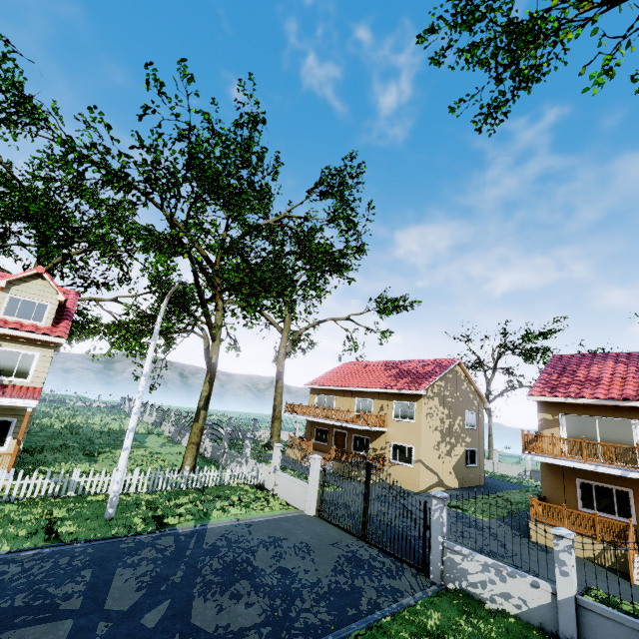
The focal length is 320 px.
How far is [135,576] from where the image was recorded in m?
8.34

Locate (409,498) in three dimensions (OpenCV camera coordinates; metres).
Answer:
(5.59, 11.09, 19.77)

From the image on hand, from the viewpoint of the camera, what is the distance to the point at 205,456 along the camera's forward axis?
2420 cm

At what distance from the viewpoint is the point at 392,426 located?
24.4 meters

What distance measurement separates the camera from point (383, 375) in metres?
27.9

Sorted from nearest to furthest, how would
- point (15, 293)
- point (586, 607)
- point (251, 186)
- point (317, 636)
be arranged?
point (317, 636) → point (586, 607) → point (15, 293) → point (251, 186)

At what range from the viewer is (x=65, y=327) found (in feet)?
52.8

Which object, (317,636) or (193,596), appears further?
(193,596)

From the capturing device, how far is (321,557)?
10.6m

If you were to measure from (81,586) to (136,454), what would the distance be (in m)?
15.3

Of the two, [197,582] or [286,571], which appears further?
[286,571]

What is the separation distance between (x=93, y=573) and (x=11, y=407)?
10436 mm

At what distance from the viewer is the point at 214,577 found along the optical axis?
8711mm

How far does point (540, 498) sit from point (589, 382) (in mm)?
6510

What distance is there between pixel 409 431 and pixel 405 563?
1274cm

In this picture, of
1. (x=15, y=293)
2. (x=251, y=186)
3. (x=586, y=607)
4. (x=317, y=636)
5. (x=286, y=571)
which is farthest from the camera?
(x=251, y=186)

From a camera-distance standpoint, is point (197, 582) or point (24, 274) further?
point (24, 274)

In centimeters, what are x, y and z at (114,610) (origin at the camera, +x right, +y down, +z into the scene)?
(-450, 638, 701)

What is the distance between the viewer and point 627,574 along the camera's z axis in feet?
40.4

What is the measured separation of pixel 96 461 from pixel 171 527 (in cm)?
1025

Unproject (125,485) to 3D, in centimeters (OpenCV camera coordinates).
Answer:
(-905, 774, 1488)

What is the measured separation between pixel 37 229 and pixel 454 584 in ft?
113

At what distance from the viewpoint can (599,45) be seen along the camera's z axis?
33.4ft
